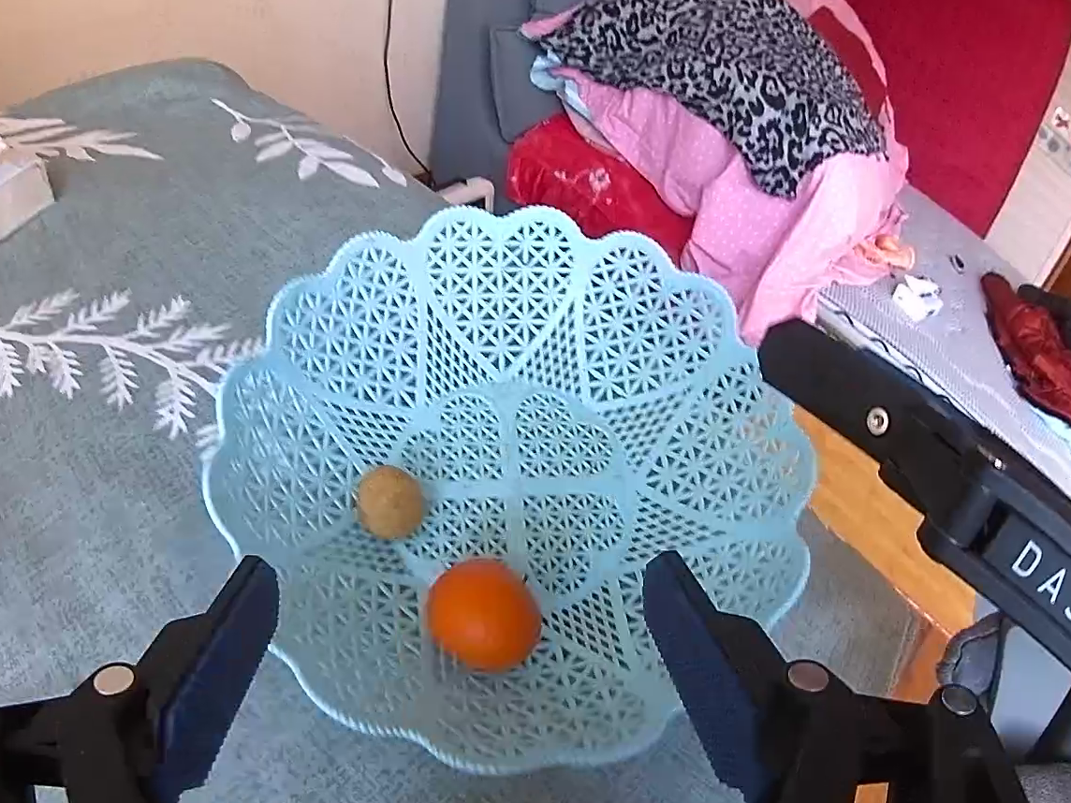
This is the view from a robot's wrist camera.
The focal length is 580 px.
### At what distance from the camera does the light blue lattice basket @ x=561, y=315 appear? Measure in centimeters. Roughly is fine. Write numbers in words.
twenty-seven centimetres

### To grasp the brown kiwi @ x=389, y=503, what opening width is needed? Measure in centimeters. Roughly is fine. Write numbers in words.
three centimetres

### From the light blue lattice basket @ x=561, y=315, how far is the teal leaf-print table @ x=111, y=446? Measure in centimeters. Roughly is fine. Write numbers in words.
twenty-two centimetres

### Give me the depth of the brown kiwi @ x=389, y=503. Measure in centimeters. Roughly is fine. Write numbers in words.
twenty-one centimetres

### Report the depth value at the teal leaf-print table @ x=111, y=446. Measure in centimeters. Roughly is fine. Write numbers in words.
twenty-three centimetres

